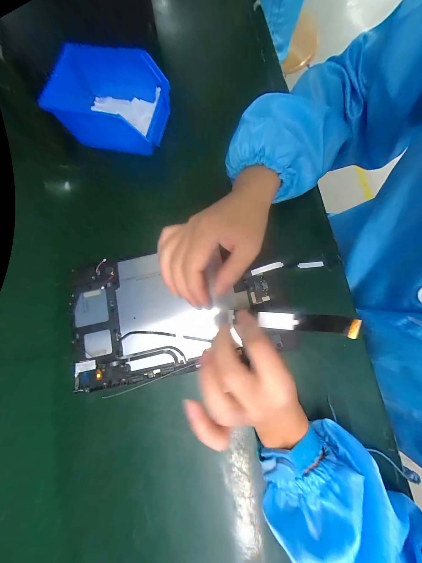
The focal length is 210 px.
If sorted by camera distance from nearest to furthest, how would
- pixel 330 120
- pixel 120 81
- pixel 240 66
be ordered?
pixel 330 120 < pixel 120 81 < pixel 240 66

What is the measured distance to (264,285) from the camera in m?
0.253

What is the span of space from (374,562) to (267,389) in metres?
0.149

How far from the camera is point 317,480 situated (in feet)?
0.602

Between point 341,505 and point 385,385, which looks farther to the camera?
point 385,385

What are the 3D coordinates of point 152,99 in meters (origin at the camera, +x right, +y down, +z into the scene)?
(-0.090, -0.280, 0.327)

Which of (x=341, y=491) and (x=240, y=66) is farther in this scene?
(x=240, y=66)

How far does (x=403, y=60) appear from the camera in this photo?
0.624 feet

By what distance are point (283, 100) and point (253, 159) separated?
6.7 centimetres

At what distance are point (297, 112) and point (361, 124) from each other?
0.088 m

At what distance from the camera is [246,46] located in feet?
1.121

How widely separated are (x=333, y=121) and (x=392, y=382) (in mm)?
300

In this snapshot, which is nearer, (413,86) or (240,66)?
(413,86)

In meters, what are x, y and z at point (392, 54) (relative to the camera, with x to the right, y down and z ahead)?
(0.170, -0.212, 0.199)

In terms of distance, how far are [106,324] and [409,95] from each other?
15.03 inches

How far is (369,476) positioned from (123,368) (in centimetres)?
25.7

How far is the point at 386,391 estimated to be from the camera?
250 mm

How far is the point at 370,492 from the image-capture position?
0.591 ft

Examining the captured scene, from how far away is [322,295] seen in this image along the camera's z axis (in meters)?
0.299

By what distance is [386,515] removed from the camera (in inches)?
6.59

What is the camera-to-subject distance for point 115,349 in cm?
24.9

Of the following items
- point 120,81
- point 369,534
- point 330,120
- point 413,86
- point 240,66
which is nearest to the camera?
point 369,534

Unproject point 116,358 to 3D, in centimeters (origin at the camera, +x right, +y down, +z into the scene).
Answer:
(-10.9, 8.8, 24.5)
